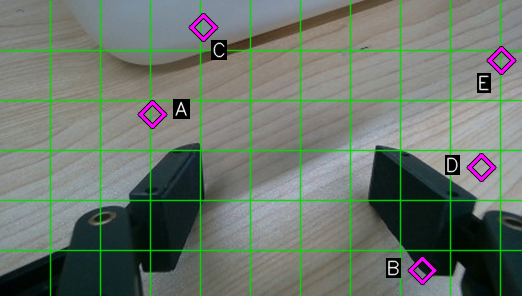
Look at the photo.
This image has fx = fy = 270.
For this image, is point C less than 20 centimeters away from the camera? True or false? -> true
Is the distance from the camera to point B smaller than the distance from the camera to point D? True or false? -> true
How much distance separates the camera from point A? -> around 12.7 centimeters
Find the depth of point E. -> around 14.6 centimeters
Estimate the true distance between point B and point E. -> around 14.4 centimeters
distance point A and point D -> around 14.9 centimeters
